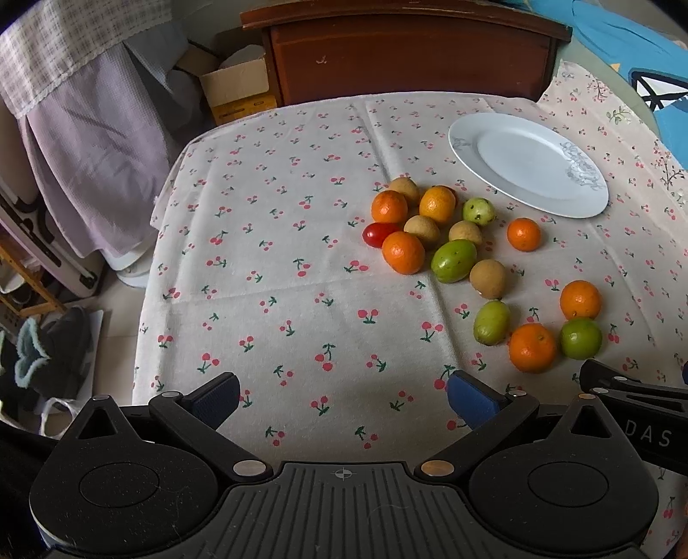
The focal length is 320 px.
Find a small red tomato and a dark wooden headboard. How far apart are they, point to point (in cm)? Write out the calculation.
Small red tomato: at (376, 233), depth ≈ 24.0 cm
Dark wooden headboard: at (326, 49), depth ≈ 33.7 cm
Offset in the image plane ≈ 28.9 cm
Depth offset = 33.7 − 24.0 = 9.7 cm
Straight-line distance = √(offset in the image plane² + depth offset²) = √(28.9² + 9.7²) = 30.5 cm
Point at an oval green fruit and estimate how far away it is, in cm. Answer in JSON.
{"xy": [490, 327], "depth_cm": 18.6}
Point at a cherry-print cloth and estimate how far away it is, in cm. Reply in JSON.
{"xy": [266, 286], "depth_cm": 23.8}
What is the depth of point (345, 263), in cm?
24.5
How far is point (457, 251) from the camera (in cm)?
21.1
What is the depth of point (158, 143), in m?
0.439
